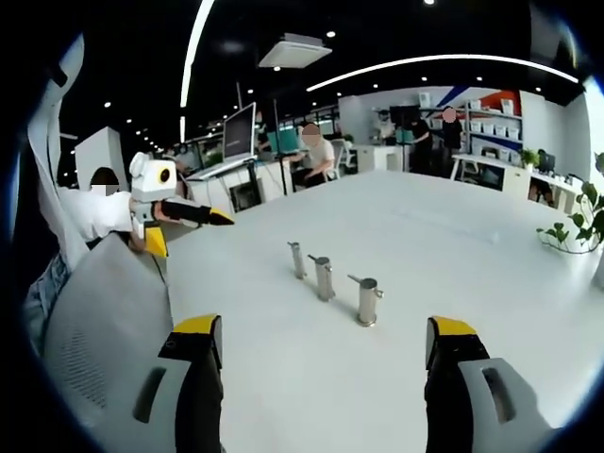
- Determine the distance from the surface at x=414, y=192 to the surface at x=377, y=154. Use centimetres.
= 289.9
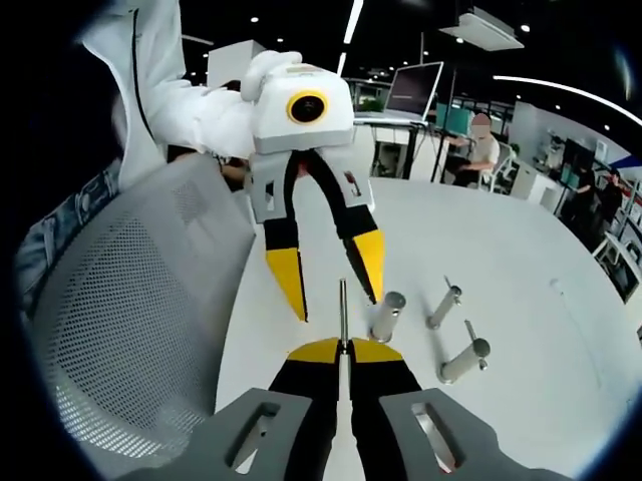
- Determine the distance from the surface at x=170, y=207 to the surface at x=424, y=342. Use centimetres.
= 33.1
